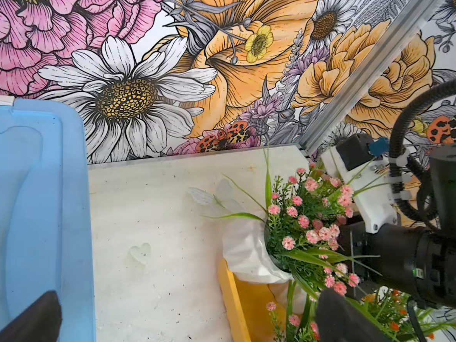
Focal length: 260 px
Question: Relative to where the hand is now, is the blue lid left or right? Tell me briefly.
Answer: With respect to the fingers, the blue lid is located on the left.

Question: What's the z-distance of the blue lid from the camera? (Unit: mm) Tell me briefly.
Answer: The blue lid sits 204 millimeters from the camera.

